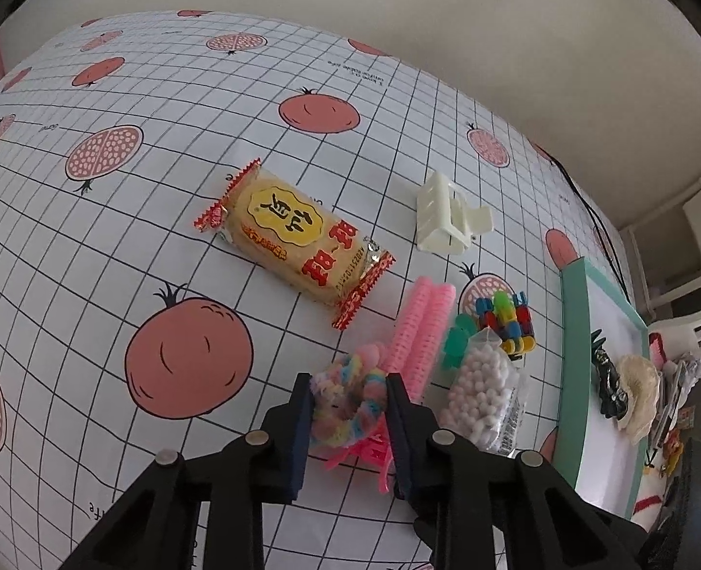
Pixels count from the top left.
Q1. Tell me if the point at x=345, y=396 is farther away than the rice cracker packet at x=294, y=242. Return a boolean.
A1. false

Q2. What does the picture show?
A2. A black gripper is at a fluffy pastel ring on a table covered with a pomegranate-patterned grid cloth, alongside a wrapped snack, a pink item, a bag of small pale balls, a colourful toy and a tray.

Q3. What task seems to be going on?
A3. The gripper seems to be picking up or putting down a fluffy pastel ring.

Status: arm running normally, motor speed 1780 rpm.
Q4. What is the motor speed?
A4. The motor speed is 1780 rpm.

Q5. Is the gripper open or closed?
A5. Partly open, around a fluffy ring

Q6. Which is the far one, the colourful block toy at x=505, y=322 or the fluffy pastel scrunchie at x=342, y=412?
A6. the colourful block toy

